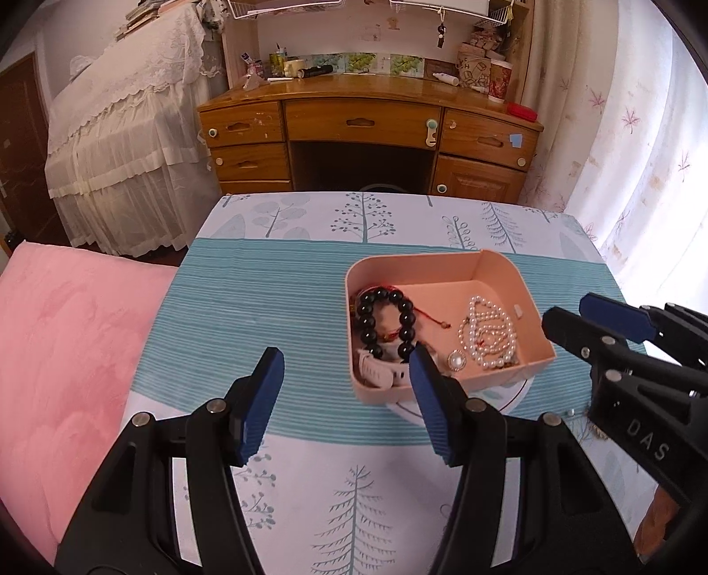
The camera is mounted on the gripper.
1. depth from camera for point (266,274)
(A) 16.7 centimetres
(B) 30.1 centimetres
B
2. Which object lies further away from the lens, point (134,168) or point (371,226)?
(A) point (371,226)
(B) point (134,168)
B
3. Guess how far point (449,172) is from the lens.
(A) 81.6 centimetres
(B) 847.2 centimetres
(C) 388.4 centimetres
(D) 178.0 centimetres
A
